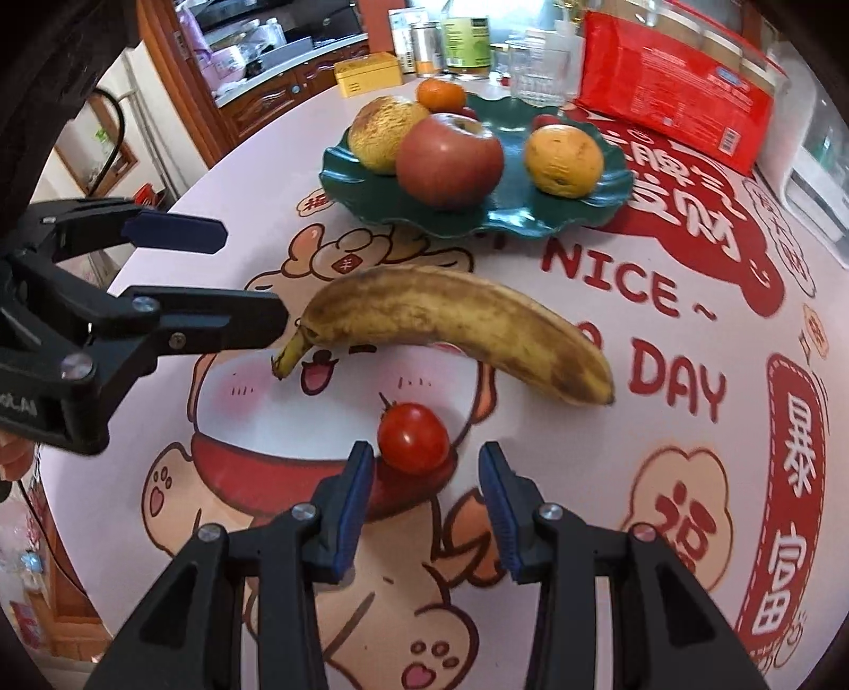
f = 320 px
Comparing the cherry tomato at (x=414, y=441) and the red apple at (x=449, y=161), the physically smaller object is the cherry tomato.
the cherry tomato at (x=414, y=441) is the destination; in depth from the camera, the dark green plate at (x=517, y=207) goes closer
The answer for where the cherry tomato at (x=414, y=441) is vertically in the image relative to the red apple is down.
Vertical direction in the photo, the cherry tomato at (x=414, y=441) to the dark green plate at (x=517, y=207): up.
